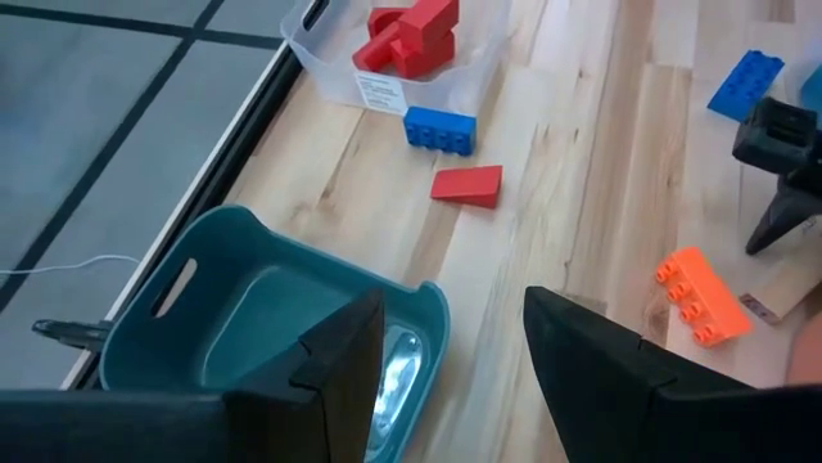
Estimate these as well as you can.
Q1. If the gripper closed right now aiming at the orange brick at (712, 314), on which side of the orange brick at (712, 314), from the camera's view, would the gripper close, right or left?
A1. left

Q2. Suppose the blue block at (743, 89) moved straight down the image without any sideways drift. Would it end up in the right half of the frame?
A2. yes

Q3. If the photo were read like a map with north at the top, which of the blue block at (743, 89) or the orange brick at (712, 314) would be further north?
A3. the blue block

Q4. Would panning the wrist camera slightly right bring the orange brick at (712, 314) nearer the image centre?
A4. yes

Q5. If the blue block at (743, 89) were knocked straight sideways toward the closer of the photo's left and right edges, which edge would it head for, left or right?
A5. right

